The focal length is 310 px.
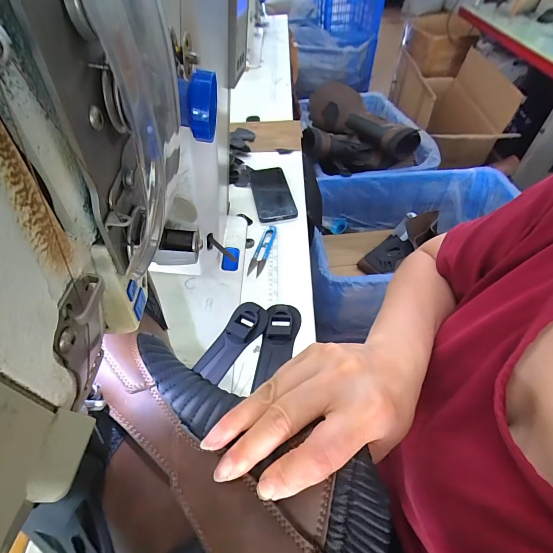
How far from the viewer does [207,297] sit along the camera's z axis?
1.585 feet

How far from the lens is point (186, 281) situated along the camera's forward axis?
0.50 meters

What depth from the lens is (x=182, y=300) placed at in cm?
47.2

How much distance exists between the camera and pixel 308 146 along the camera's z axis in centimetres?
107.7

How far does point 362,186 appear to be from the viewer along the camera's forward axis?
3.420ft

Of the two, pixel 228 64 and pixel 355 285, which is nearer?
pixel 228 64

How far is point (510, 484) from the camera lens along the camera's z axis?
0.19 meters

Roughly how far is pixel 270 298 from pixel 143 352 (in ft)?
0.90

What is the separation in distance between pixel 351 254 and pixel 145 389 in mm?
955

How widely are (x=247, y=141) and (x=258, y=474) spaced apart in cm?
82.0

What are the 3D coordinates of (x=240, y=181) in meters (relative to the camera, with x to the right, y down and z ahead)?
(-0.081, -0.214, 0.692)

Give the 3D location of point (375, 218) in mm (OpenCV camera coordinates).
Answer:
(364, -214, 1135)

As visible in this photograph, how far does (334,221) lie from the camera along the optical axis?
3.707 feet

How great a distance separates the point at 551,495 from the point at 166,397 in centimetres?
23.9

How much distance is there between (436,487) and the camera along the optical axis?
0.22 metres

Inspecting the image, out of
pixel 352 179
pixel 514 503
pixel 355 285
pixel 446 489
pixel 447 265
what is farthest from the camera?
pixel 352 179

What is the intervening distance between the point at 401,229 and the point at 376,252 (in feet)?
0.50

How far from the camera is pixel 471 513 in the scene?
0.19 metres

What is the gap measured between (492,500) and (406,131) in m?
1.05

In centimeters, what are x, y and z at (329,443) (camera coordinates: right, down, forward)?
(2.6, 8.1, 15.0)

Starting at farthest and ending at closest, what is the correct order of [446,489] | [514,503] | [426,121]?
[426,121] → [446,489] → [514,503]

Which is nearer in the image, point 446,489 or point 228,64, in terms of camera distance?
point 446,489
